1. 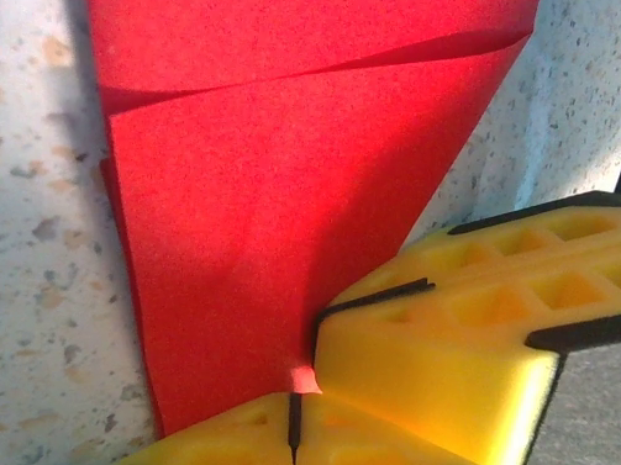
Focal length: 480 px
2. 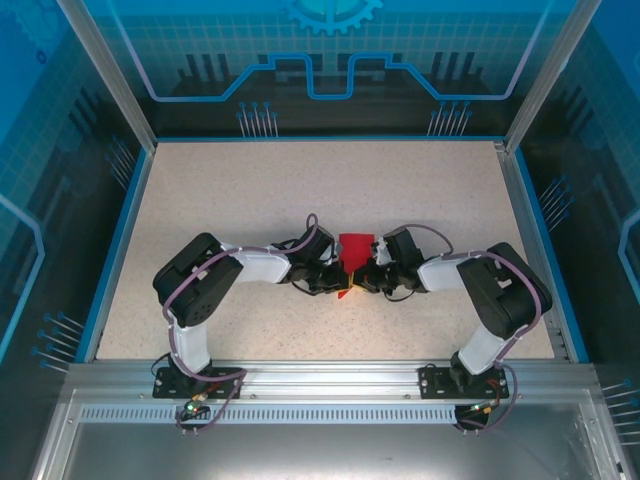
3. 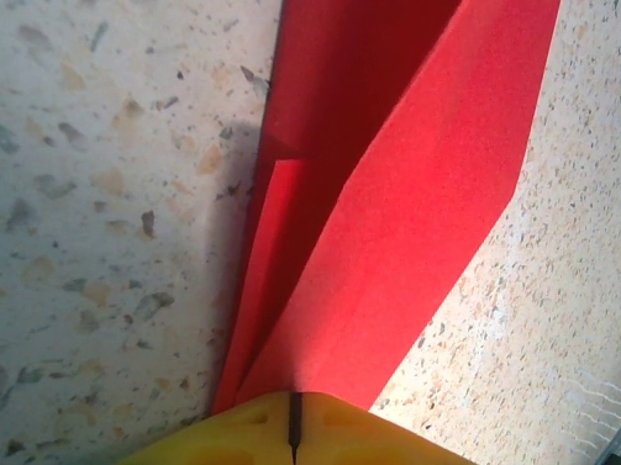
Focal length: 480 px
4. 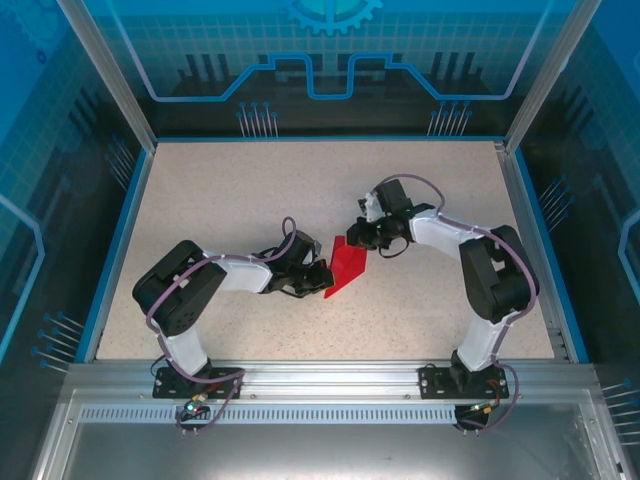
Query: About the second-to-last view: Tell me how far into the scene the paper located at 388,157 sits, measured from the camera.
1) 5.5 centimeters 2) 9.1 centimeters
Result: 2
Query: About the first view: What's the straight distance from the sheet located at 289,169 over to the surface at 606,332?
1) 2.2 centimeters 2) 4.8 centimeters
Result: 2
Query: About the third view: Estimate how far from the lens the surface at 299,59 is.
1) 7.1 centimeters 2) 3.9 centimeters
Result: 1
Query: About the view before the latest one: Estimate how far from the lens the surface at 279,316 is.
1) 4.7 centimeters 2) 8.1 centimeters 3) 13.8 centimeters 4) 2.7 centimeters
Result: 2
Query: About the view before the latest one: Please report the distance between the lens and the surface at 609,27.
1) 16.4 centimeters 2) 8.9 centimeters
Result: 1
